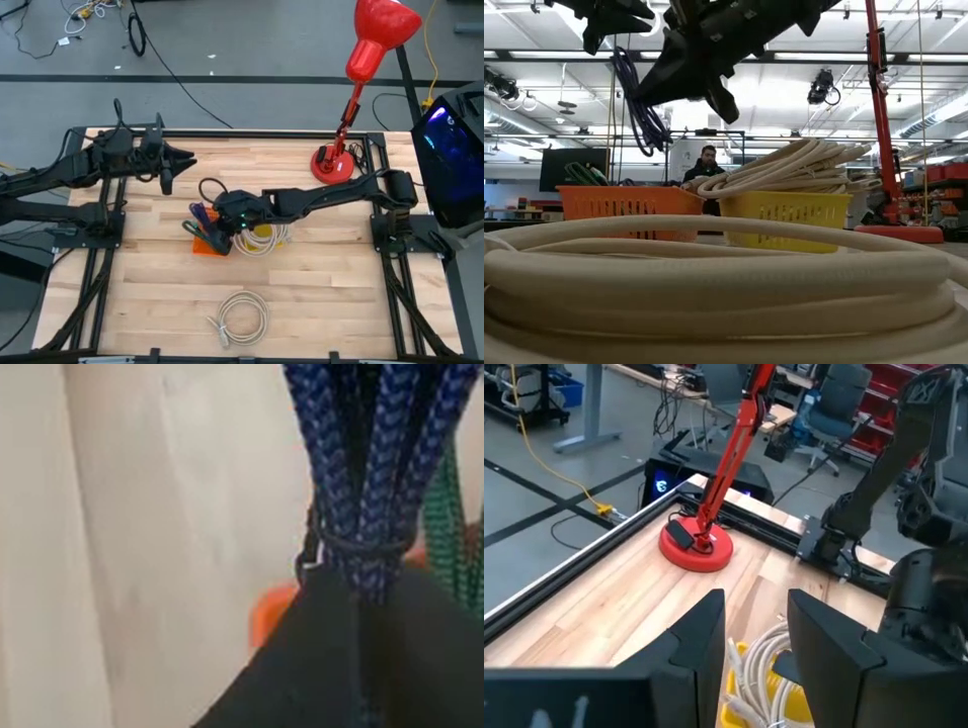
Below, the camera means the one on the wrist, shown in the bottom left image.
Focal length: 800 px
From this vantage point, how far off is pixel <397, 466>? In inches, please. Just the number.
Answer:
3.7
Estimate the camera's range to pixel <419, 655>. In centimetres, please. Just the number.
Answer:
7.8
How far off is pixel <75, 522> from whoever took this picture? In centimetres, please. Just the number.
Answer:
35.0
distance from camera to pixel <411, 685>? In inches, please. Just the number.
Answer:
3.0
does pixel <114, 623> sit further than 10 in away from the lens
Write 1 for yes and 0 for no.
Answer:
1
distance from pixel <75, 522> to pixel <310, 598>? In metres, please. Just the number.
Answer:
0.270
